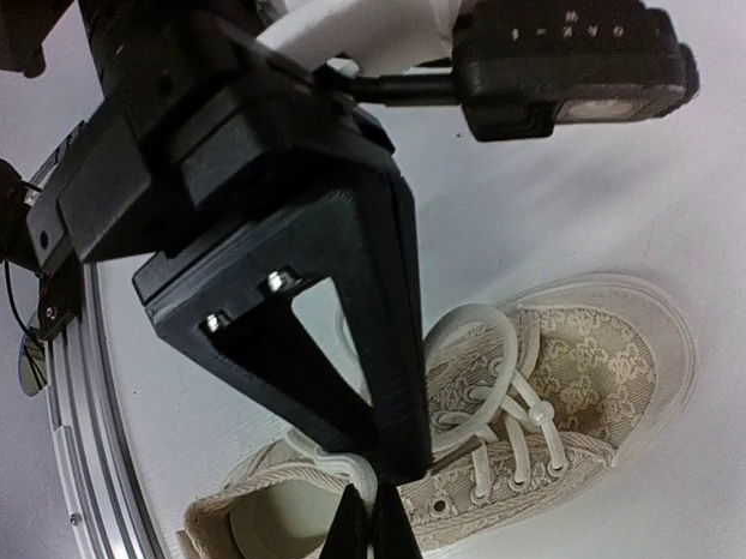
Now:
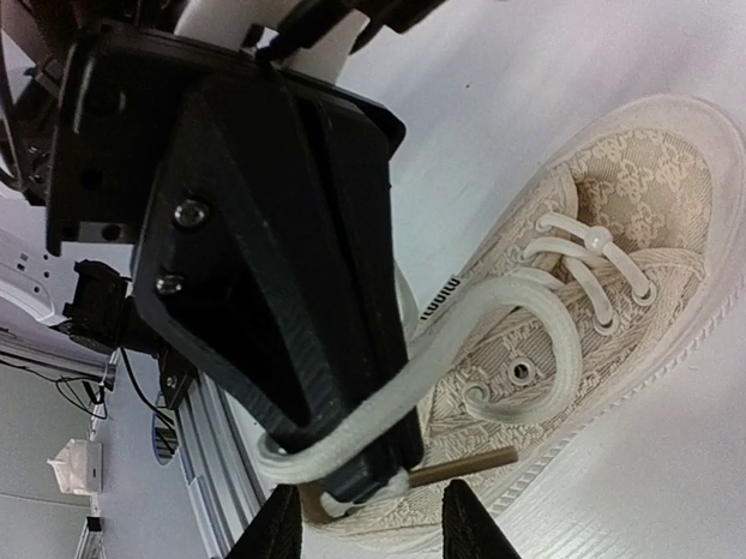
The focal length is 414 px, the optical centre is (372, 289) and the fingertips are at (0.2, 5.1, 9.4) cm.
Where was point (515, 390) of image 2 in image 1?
[430, 520]
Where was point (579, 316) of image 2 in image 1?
[501, 471]
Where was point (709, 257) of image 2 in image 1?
[619, 453]
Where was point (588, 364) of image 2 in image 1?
[494, 509]
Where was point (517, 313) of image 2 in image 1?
[452, 458]
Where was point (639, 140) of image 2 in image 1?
[612, 328]
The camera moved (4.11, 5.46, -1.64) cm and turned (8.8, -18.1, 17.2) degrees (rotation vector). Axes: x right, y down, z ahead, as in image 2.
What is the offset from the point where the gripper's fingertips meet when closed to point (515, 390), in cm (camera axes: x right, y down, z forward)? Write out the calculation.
Same point in image 1: (430, 520)
Lens distortion: too large to triangulate
Depth ≈ 12.0 cm
Right of the camera ≈ 4.4 cm
Down from the camera ≈ 3.1 cm
Offset = (right, down, depth) - fingertips = (4.4, 3.1, 12.0) - (0.2, 5.1, 9.4) = (4.2, -2.0, 2.6) cm
If I closed now, would that point be between the fingertips? no
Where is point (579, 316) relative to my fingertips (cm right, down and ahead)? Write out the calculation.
Same point in image 1: (501, 471)
Lens distortion: too large to triangulate
Depth ≈ 12.0 cm
Right of the camera ≈ 6.6 cm
Down from the camera ≈ 0.9 cm
Offset = (right, down, depth) - fingertips = (6.6, 0.9, 12.0) - (0.2, 5.1, 9.4) = (6.4, -4.2, 2.6) cm
If I closed now, would that point be between the fingertips? no
